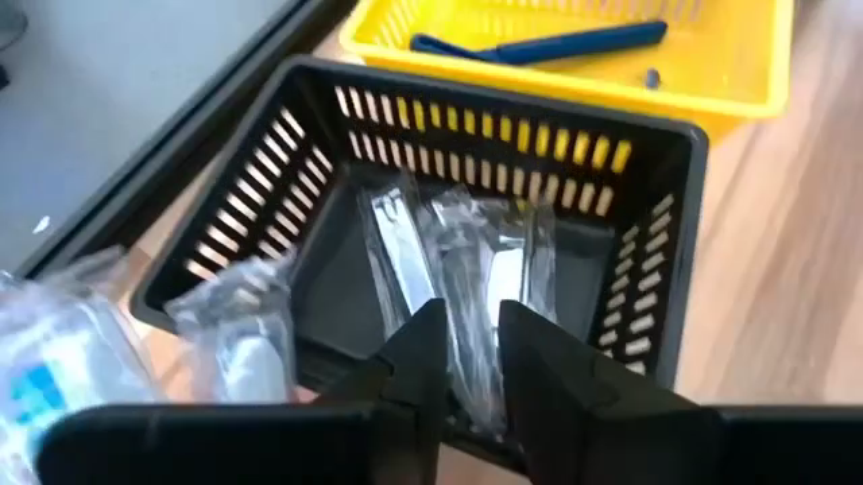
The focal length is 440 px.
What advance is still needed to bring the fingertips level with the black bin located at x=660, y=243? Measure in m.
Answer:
0.027 m from the fingertips.
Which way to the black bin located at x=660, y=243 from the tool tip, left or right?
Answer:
Should be right.
